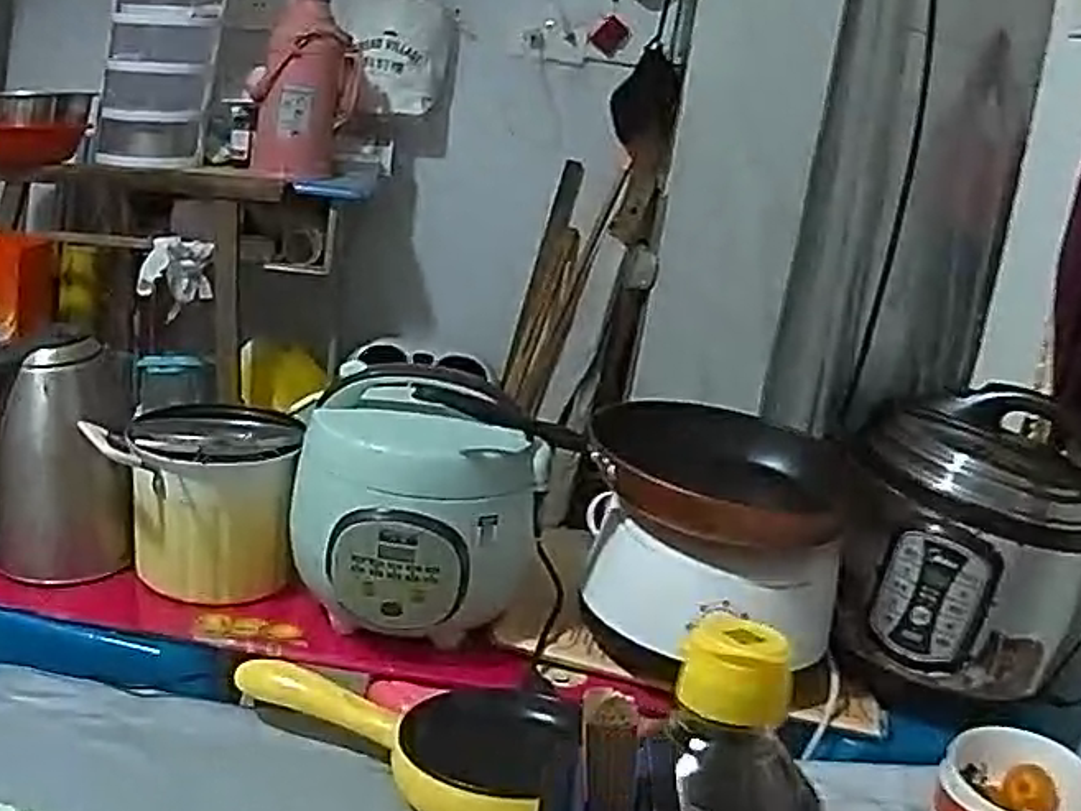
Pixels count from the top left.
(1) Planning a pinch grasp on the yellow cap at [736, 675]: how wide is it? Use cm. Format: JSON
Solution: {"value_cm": 3.4}
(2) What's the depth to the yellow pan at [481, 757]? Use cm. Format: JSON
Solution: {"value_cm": 64.8}
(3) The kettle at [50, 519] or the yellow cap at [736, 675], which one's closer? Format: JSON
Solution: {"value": "yellow cap"}
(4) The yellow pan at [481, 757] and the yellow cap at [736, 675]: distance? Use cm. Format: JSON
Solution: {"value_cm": 38.8}
